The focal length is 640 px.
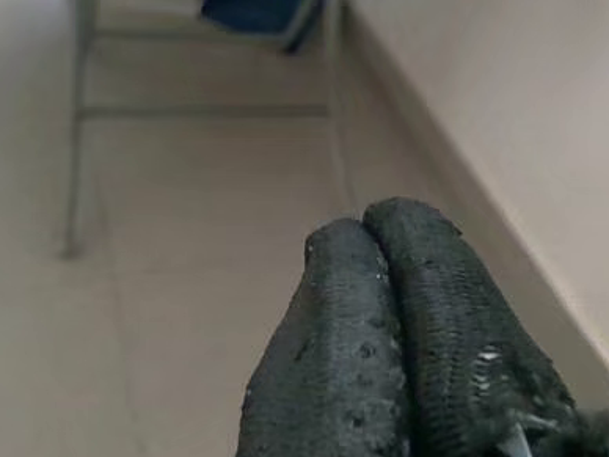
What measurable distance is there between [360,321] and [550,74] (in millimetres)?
929

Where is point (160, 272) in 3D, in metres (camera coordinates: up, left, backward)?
(-0.061, 0.203, -0.926)

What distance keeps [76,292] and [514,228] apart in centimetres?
66.9

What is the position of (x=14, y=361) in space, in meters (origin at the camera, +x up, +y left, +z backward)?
(-0.167, 0.365, -0.835)

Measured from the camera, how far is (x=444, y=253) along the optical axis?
76mm

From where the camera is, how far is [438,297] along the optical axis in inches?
2.70

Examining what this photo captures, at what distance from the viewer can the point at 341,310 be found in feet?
0.226

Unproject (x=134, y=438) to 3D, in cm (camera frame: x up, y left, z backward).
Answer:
(-25.3, 20.5, -80.2)

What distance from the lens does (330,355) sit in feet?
0.211

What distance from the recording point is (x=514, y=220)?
1.027 m

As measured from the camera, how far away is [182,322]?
884 millimetres

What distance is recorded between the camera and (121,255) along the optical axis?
0.934 m

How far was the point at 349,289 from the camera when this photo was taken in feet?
0.236

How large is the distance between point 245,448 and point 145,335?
837mm

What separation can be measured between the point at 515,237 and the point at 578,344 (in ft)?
0.624

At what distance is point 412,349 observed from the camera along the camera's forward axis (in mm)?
66
